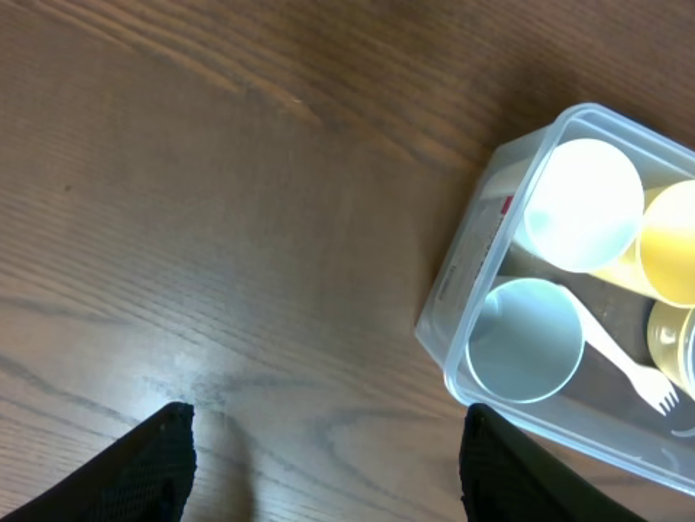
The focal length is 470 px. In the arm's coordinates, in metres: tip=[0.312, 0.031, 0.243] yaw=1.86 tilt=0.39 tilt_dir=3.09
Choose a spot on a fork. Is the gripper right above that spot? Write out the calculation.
Fork: at (653, 386)
Going straight down, the gripper lands at: (271, 276)
Gap right in the image ≈ 0.314 m
Gap up in the image ≈ -0.092 m
Image right, in the arm's axes = (cos(yaw), sin(yaw)) = (cos(1.86), sin(1.86)) = (-0.285, 0.958)
Image up, in the arm's axes = (-sin(yaw), cos(yaw)) = (-0.958, -0.285)
Move = gap right · image right + gap up · image up = 0.314 · (-0.285, 0.958) + (-0.092) · (-0.958, -0.285) = (-0.001, 0.327) m
New position = tip + move = (0.312, 0.031) + (-0.001, 0.327) = (0.311, 0.358) m
Length of the move = √((-0.001)² + 0.327²) = 0.327 m
Lined up (within 0.02 m)? 0.327 ≥ 0.02, so no
